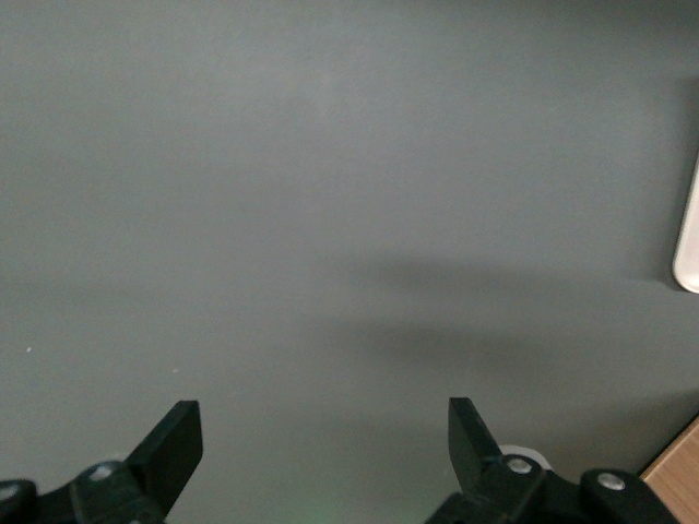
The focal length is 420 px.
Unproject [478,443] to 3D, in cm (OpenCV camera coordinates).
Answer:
(3.5, 4.8, 11.5)

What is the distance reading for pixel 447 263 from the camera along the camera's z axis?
500mm

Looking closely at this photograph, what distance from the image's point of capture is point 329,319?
52.7cm

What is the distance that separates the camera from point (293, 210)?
1.629 ft

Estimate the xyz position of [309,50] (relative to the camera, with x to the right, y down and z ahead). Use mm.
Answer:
(-46, -233, 453)

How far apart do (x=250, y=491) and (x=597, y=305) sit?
0.53 meters

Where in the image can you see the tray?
(690, 235)

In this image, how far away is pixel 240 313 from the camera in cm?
53.3

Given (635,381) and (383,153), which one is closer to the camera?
(383,153)

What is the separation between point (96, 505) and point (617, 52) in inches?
21.59

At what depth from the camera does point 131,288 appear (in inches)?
21.05

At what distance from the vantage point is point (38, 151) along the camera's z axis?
0.50 meters

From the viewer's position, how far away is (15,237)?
0.53 metres

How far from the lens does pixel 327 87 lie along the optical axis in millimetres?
461

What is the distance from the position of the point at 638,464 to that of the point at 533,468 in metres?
0.59

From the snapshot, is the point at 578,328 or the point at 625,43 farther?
the point at 578,328

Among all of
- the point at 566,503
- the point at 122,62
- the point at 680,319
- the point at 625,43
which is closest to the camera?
the point at 566,503

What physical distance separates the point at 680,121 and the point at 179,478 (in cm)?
55.6
